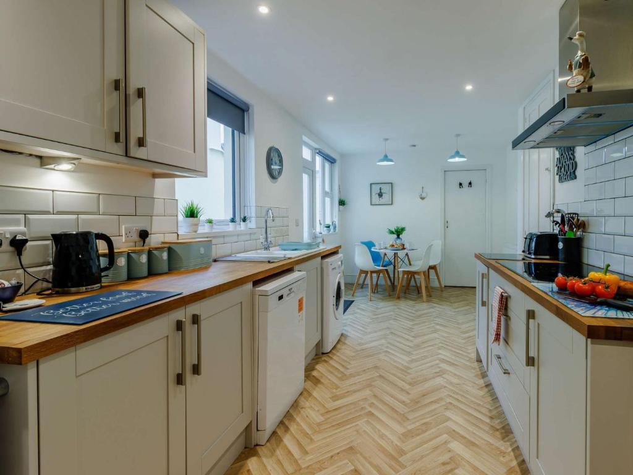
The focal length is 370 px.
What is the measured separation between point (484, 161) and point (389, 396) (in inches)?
200

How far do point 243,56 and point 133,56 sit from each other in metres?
1.42

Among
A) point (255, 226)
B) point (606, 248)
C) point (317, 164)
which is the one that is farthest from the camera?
point (317, 164)

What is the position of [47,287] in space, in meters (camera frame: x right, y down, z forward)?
(-1.03, 0.19, 1.41)

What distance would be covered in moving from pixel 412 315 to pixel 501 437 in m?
2.59

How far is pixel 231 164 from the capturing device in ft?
10.6

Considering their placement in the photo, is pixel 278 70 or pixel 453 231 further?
pixel 453 231

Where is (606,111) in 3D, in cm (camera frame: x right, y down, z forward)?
(122, -53, 154)

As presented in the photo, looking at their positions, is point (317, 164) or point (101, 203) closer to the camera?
point (101, 203)

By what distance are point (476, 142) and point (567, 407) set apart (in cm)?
531

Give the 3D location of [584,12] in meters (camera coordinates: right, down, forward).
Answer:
(1.29, -1.08, 1.77)

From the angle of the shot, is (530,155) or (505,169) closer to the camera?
(530,155)

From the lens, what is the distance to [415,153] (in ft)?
21.4

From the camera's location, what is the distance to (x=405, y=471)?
1707 millimetres

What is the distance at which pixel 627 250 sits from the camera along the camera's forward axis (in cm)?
181

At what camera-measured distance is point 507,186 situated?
6125 mm

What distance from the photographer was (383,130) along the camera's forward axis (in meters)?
5.02

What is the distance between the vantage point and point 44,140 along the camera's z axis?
1140 millimetres

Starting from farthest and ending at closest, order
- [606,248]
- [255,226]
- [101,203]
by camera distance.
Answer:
[255,226], [606,248], [101,203]

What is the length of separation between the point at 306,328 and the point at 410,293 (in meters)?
3.49

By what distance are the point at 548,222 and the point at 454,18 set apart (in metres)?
1.87

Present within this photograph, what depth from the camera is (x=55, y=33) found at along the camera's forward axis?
1178 millimetres

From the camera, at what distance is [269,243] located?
317 centimetres
